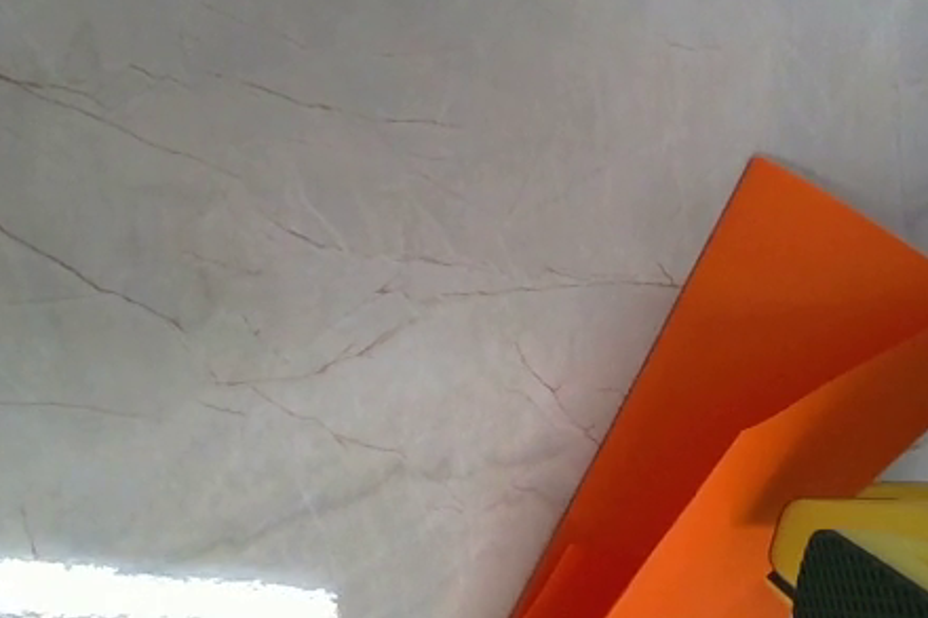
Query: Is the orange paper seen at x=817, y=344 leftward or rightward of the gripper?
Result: right
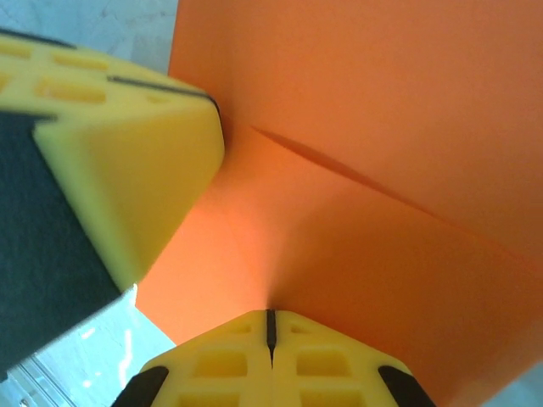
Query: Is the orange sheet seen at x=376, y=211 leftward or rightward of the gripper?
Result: right
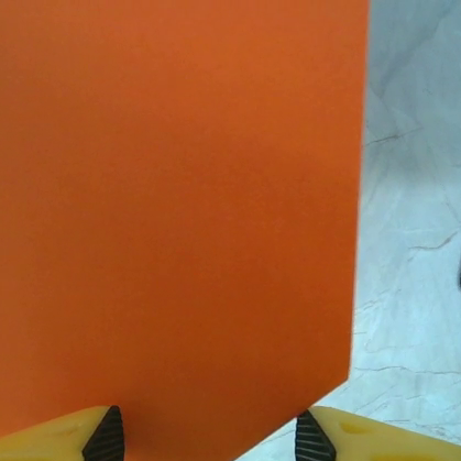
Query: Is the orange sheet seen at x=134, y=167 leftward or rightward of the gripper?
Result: left
